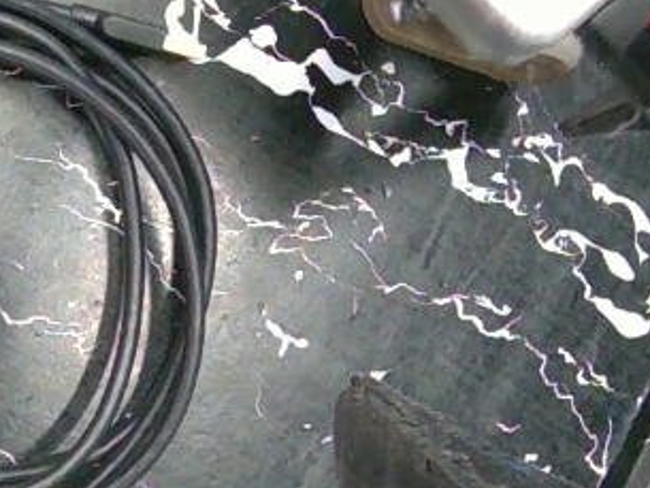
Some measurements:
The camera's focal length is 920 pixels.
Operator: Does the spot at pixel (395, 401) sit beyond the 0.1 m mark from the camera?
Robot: yes
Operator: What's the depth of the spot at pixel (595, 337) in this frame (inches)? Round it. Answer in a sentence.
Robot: In camera coordinates, the spot at pixel (595, 337) has a depth of 14 in.
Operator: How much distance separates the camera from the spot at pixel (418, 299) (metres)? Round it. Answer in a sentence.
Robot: The spot at pixel (418, 299) lies at roughly 0.31 m from the camera.
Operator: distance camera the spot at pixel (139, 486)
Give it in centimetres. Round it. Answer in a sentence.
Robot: The distance from the camera to the spot at pixel (139, 486) is 27 cm.
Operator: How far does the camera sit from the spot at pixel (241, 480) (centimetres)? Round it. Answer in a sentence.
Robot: From where the picture was taken, the spot at pixel (241, 480) is about 28 cm away.
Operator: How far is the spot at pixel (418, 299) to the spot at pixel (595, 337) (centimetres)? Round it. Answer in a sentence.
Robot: The vector from the spot at pixel (418, 299) to the spot at pixel (595, 337) has a length of 7 cm.
